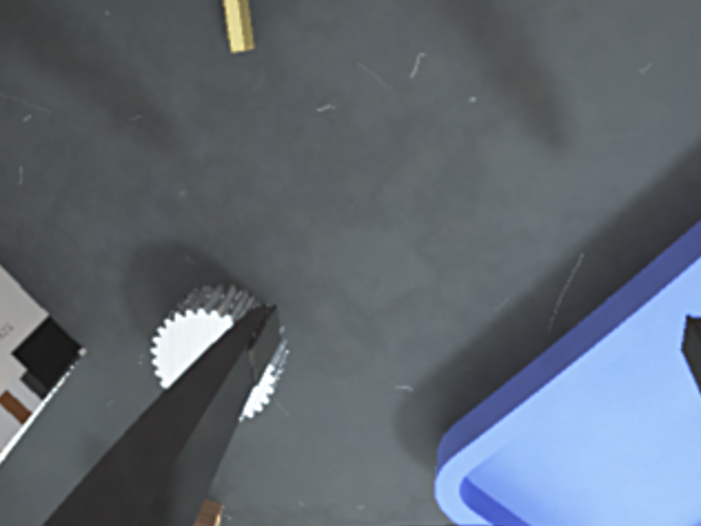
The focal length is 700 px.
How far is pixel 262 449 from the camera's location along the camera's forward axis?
25.0cm

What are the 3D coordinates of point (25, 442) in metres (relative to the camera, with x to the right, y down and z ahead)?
(-0.141, 0.075, 0.272)

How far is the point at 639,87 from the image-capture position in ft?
0.58

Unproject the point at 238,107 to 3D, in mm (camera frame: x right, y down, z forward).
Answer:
(-33, -45, 200)

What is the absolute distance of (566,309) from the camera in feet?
0.69

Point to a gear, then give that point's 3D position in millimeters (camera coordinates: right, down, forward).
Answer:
(205, 327), at (-45, 19, 211)

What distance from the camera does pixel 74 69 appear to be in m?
0.20

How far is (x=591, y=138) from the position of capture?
18.7cm

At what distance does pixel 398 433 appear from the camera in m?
0.24

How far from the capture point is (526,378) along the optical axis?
21.4cm

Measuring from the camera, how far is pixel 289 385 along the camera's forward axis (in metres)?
0.24
